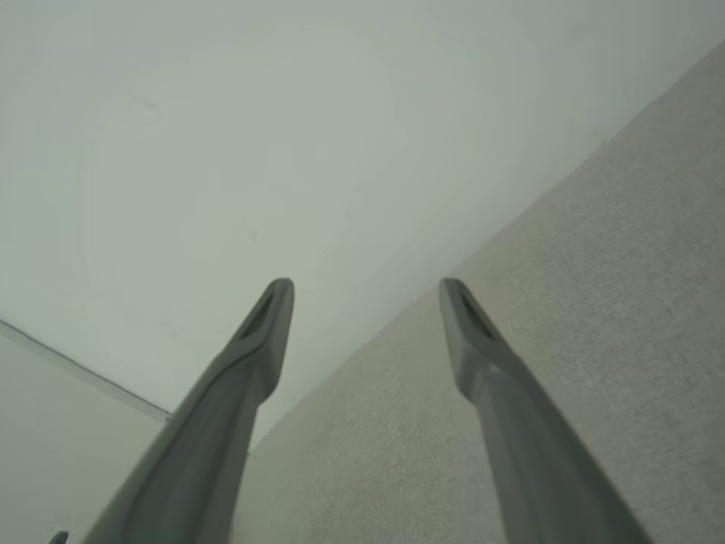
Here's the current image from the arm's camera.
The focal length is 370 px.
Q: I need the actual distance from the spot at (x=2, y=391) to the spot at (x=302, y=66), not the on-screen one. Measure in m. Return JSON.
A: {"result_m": 1.017}
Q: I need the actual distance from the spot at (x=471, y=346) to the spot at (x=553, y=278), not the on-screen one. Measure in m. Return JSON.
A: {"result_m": 0.256}
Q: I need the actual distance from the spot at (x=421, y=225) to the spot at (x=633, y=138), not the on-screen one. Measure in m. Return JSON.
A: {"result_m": 0.330}
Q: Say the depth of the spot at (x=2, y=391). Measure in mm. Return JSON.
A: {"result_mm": 841}
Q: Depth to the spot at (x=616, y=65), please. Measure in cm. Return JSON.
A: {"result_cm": 45.6}
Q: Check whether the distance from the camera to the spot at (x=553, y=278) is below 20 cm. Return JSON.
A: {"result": false}
